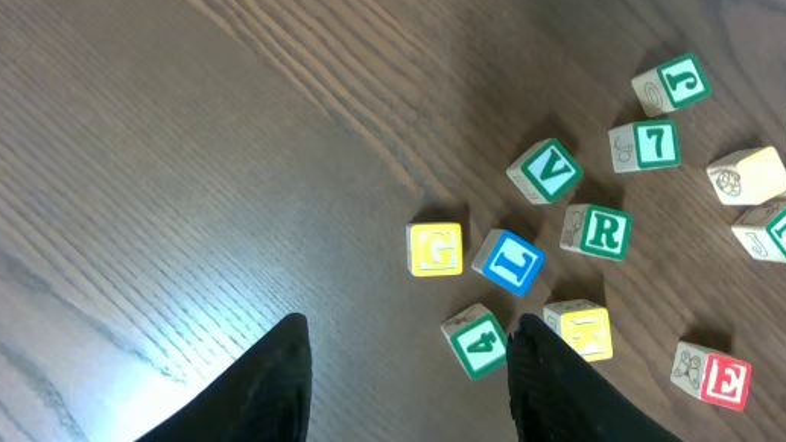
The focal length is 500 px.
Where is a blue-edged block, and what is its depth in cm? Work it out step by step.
Pixel: (510, 260)
Edges: (496, 283), (522, 239)
Apparent size = √((522 - 496)² + (283 - 239)²) = 51 px
Physical size ≈ 3.1 cm
Depth = focal length · physical size / apparent size = 500 · 3.1 / 51 = 30.4 cm
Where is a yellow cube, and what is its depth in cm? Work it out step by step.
Pixel: (435, 243)
Edges: (408, 249), (461, 249)
Apparent size = 461 - 408 = 53 px
Physical size ≈ 3.2 cm
Depth = focal length · physical size / apparent size = 500 · 3.2 / 53 = 30.2 cm
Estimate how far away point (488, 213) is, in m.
0.326
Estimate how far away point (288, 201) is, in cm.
31.5
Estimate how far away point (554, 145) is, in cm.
30.3
